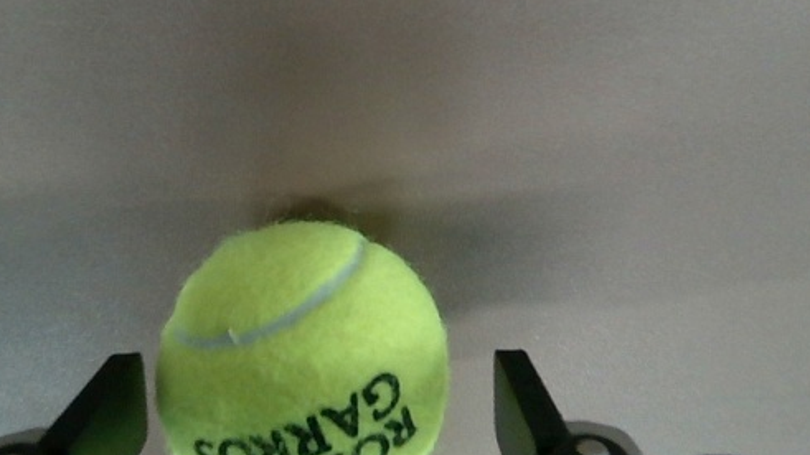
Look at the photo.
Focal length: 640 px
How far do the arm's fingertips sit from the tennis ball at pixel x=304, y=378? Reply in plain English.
The Euclidean distance from the gripper fingertips to the tennis ball at pixel x=304, y=378 is 5.3 cm.
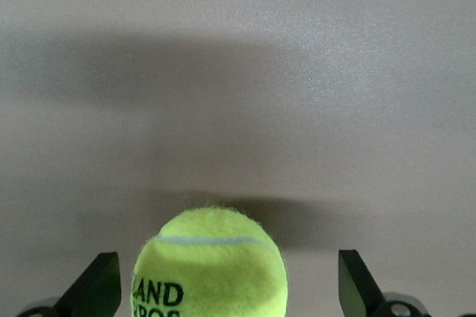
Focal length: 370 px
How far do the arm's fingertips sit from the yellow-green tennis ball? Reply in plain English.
The Euclidean distance from the gripper fingertips to the yellow-green tennis ball is 3.2 cm.
